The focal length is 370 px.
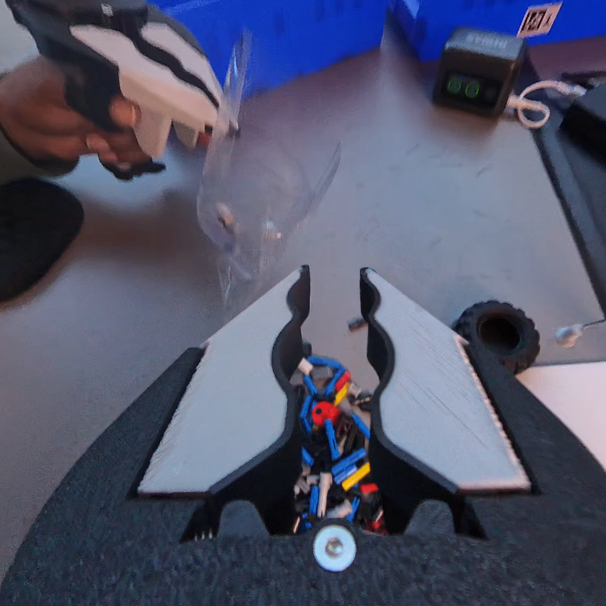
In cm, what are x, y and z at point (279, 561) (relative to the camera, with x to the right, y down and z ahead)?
(-0.3, 3.5, 5.0)

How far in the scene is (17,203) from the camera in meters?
0.350

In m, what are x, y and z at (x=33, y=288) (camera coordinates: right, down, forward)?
(-0.216, -0.011, 0.329)

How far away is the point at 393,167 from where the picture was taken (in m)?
0.355

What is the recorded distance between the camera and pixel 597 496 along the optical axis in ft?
0.186

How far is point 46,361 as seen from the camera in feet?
0.971

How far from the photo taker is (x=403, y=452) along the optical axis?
67 mm

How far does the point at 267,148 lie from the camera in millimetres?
385

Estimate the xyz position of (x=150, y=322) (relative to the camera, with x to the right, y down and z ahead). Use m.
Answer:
(-0.115, 0.016, 0.302)

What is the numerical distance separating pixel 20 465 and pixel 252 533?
0.278 metres

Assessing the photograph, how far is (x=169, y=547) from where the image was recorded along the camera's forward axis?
57mm

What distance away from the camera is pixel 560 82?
38.7cm

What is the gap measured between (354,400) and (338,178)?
8.35 inches

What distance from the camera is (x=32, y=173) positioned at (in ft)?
1.110
